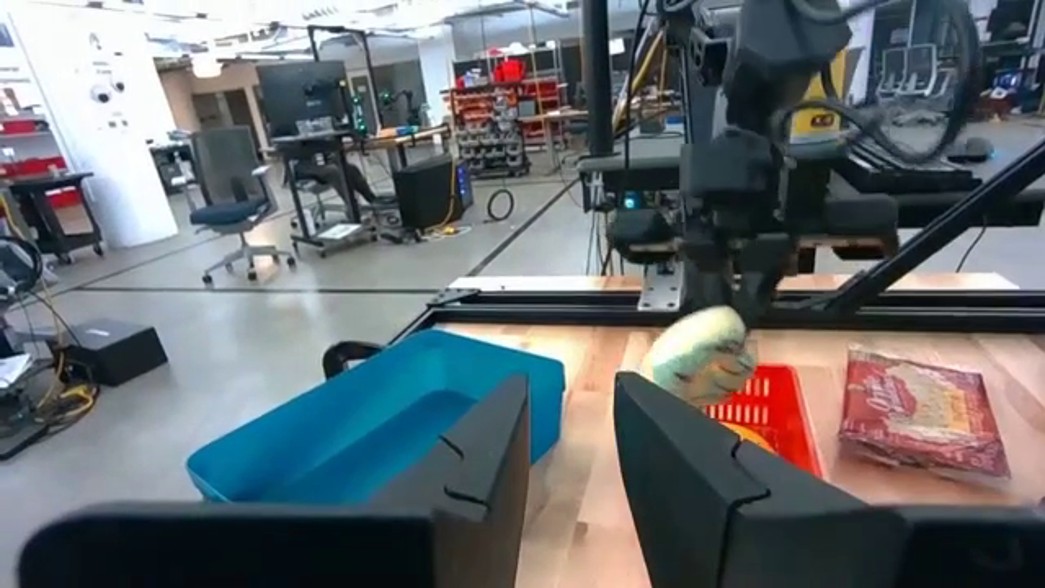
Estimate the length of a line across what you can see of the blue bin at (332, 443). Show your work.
Real span ~ 29.5 cm
Edges: (186, 465), (563, 377)
Span in pixels = sqrt((563 - 186)**2 + (465 - 377)**2) = 387 px
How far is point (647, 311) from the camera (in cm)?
65.2
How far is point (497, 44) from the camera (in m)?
5.315
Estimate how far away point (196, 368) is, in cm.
273.3
